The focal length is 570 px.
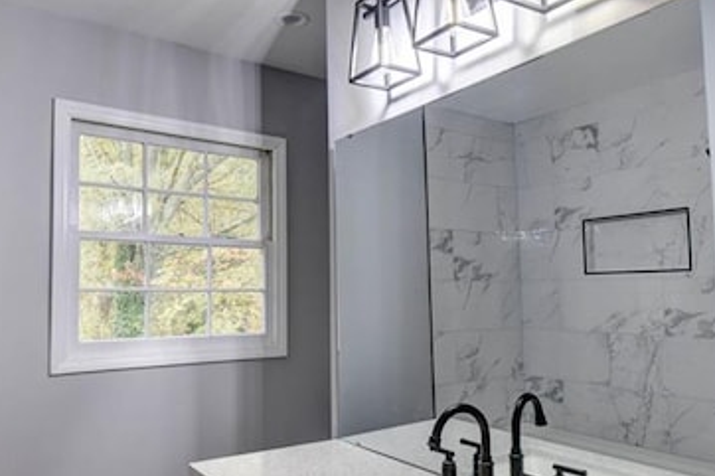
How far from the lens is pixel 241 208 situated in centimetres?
298

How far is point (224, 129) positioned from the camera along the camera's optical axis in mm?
2894

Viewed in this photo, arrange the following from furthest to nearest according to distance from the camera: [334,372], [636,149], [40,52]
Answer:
[40,52] > [334,372] > [636,149]

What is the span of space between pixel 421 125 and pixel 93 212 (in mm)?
1637

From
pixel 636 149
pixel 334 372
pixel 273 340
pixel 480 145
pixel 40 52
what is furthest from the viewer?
pixel 273 340

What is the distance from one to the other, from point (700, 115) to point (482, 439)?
2.64ft

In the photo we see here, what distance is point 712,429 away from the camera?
1040 mm

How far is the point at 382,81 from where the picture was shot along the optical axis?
6.11 ft

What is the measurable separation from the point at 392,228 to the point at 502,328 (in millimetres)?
547

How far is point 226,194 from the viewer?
9.66 ft

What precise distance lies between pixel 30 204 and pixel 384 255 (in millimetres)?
1542

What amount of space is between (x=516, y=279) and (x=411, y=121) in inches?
24.4

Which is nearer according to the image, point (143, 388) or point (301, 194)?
point (143, 388)

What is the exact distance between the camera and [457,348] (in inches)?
61.1

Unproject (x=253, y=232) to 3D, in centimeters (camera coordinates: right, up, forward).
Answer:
(-55, 3, 299)

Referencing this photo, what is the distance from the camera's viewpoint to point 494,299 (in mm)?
1449

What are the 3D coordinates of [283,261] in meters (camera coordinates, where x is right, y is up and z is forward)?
(-0.40, -0.13, 2.98)

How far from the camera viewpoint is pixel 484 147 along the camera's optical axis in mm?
1512

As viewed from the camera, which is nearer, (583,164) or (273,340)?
(583,164)

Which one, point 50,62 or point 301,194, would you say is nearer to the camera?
point 50,62

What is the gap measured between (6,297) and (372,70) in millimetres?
1707

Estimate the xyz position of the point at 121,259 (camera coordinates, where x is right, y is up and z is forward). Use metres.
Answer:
(-1.10, -0.11, 2.60)

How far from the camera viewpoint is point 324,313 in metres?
3.09
